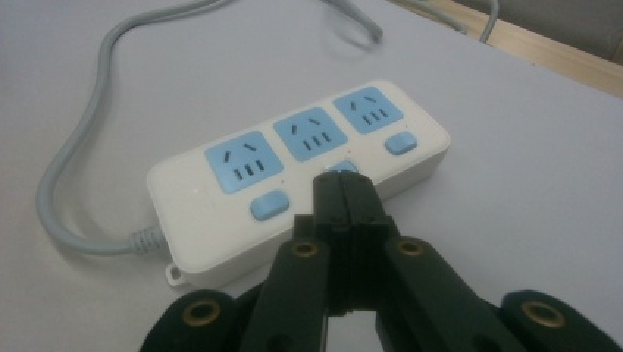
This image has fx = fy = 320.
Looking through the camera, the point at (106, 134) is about 0.221 m away.
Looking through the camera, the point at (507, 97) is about 0.256 m away.
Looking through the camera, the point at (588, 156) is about 0.222 m away.
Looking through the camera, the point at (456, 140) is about 0.228 m away.
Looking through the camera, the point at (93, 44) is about 0.280 m away.
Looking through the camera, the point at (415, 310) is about 0.056 m away.
